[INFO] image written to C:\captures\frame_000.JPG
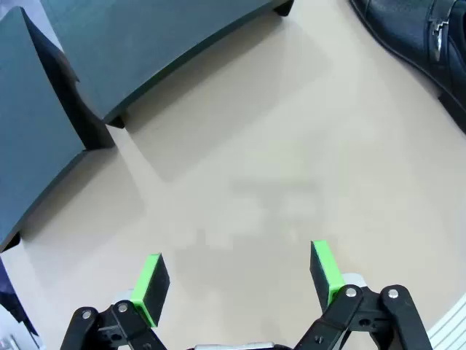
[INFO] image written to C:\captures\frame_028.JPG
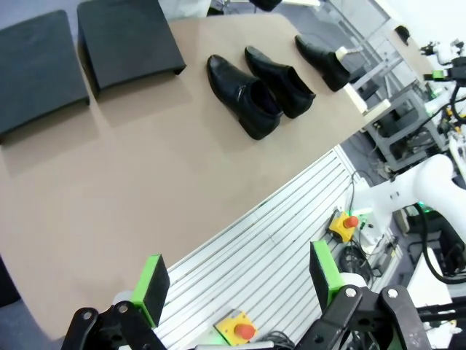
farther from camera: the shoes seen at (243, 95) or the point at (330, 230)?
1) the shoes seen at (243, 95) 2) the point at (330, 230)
2) the point at (330, 230)
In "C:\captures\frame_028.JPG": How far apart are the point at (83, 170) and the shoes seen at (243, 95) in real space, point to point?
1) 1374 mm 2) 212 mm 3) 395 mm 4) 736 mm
3) 395 mm
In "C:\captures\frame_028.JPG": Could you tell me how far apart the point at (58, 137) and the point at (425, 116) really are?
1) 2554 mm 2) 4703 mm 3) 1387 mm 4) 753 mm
1) 2554 mm
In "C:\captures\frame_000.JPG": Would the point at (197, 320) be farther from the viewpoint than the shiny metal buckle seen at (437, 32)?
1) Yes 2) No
1) Yes
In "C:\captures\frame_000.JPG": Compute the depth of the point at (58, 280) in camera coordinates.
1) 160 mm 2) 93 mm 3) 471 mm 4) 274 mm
4) 274 mm
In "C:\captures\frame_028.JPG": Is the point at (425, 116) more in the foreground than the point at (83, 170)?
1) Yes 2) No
2) No
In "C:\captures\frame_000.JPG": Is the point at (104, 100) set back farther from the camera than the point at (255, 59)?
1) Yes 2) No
2) No
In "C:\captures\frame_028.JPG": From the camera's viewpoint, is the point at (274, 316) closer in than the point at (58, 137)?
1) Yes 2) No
2) No
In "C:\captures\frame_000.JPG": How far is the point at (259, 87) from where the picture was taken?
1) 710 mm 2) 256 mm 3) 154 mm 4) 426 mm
2) 256 mm
